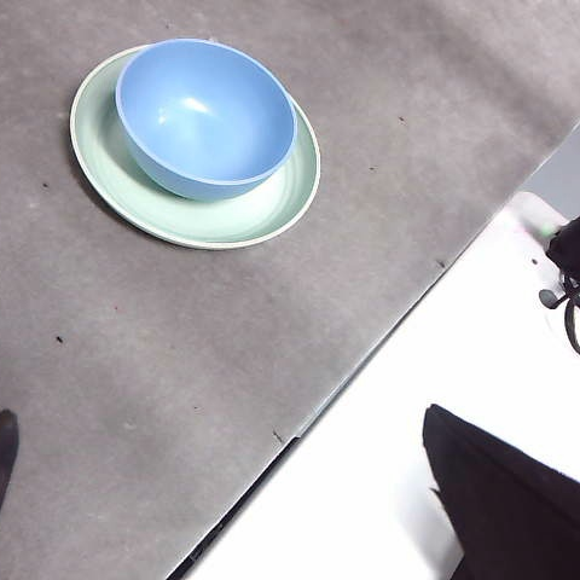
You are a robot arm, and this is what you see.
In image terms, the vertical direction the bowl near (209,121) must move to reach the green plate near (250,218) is down.
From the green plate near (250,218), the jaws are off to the left as seen in the photo.
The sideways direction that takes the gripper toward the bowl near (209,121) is left.
